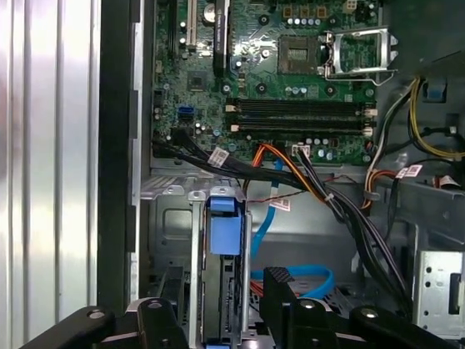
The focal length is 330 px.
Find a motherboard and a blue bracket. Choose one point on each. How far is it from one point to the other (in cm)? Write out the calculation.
Motherboard: pixel (247, 18), depth ≈ 36.4 cm
Blue bracket: pixel (227, 219), depth ≈ 23.1 cm
Difference across the image ≈ 19.7 cm
Depth difference = 36.4 − 23.1 = 13.3 cm
Straight-line distance = √(difference across the image² + depth difference²) = √(19.7² + 13.3²) = 23.8 cm
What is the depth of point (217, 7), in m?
0.296
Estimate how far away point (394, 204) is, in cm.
29.9
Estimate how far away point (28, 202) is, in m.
0.399
